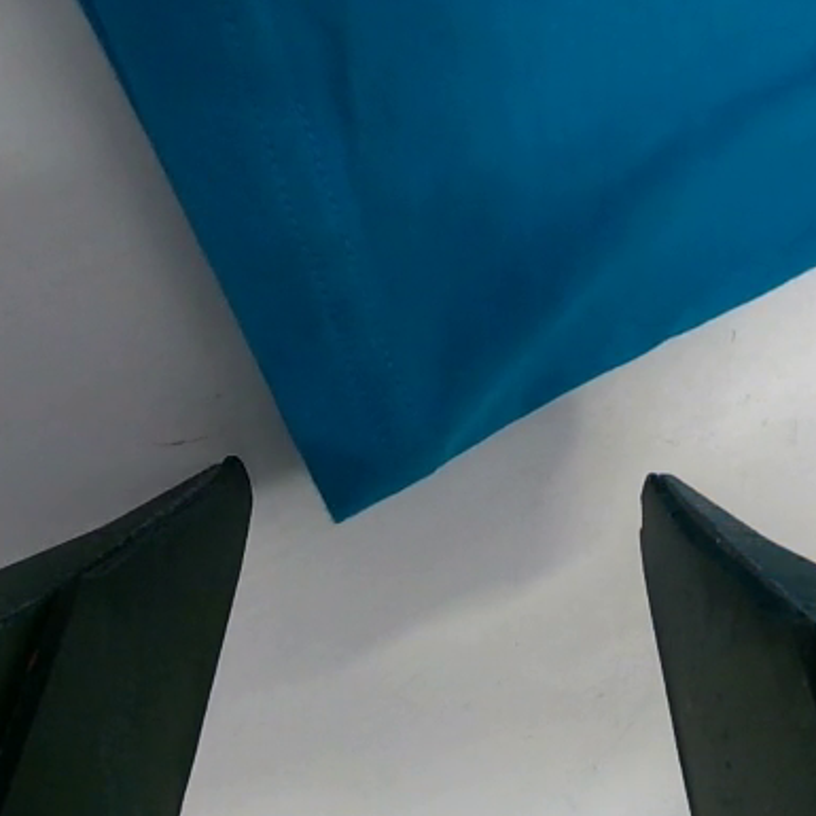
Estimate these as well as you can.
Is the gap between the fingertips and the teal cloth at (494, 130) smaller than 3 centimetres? Nope.
